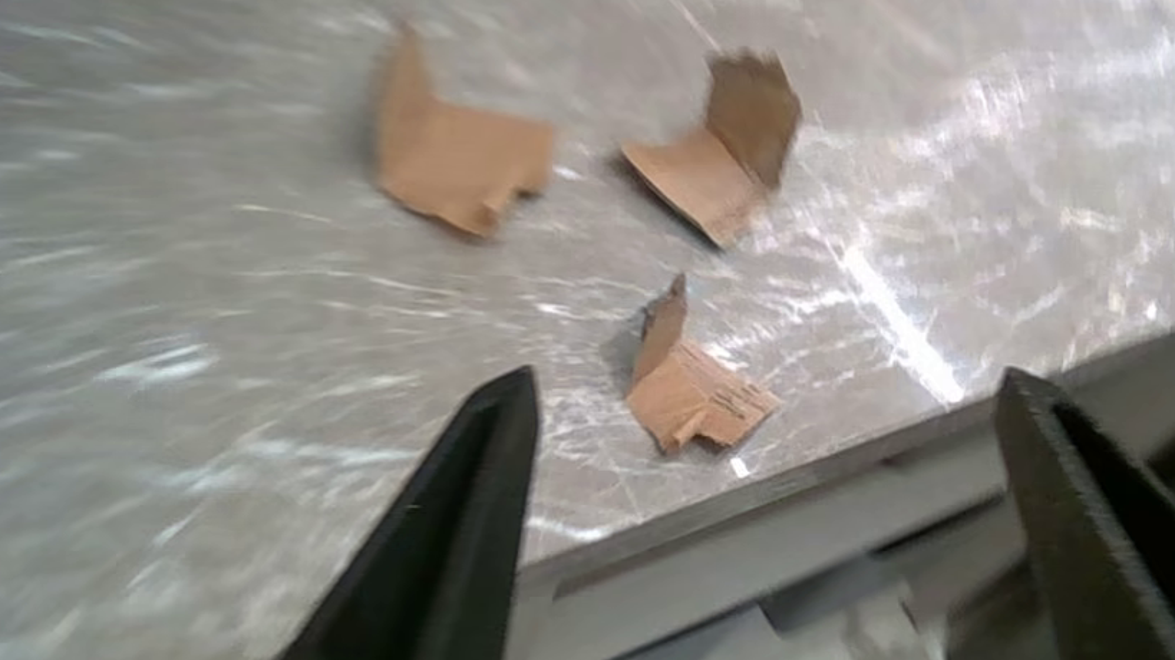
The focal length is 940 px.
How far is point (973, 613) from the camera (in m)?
1.384
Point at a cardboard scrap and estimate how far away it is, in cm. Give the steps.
Pixel: (464, 157)
Edge pixels: (378, 96), (517, 194)
Size in pixels = sqrt((517 - 378)^2 + (194 - 96)^2) = 170 px
True size: about 8.9 cm
Depth = focal length * true size / size in pixels = 940 * 8.9 / 170 = 49.2 cm
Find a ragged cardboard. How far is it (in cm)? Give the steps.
Pixel: (693, 401)
Edge pixels: (644, 326), (733, 444)
Size in pixels = sqrt((733 - 644)^2 + (444 - 326)^2) = 148 px
True size: about 7.3 cm
Depth = focal length * true size / size in pixels = 940 * 7.3 / 148 = 46.4 cm
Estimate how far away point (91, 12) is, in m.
0.515
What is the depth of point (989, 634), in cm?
133.5
